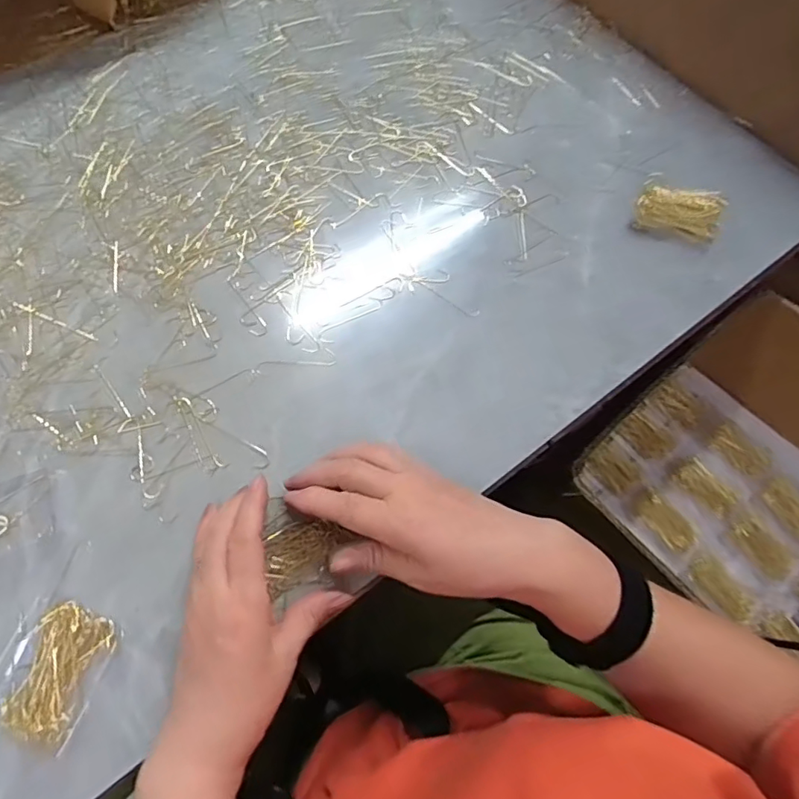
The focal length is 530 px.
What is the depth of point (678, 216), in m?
0.485
